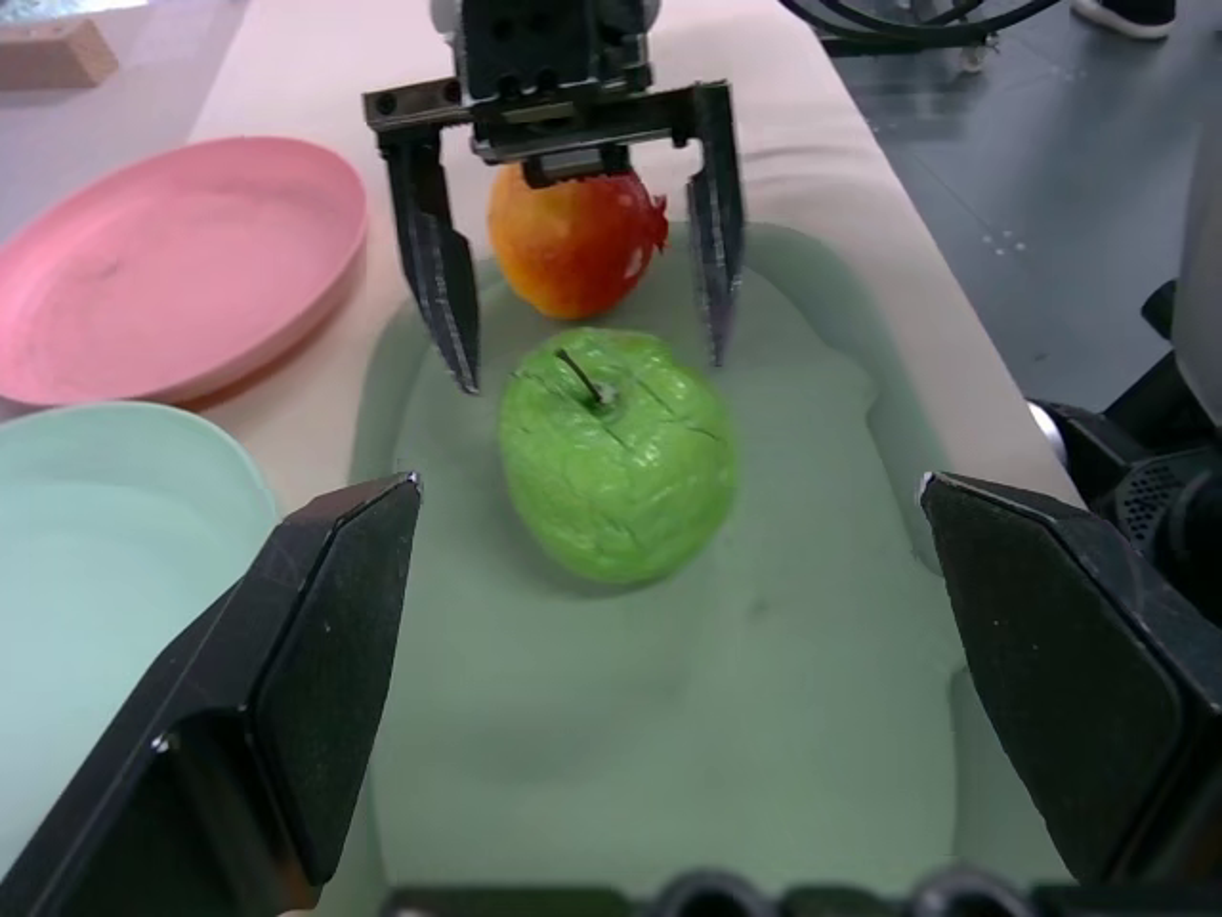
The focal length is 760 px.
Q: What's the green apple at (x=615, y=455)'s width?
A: 7.3 centimeters
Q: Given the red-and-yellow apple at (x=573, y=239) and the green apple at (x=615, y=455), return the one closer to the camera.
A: The green apple
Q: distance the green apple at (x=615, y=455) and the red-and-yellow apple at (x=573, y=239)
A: 11.7 centimeters
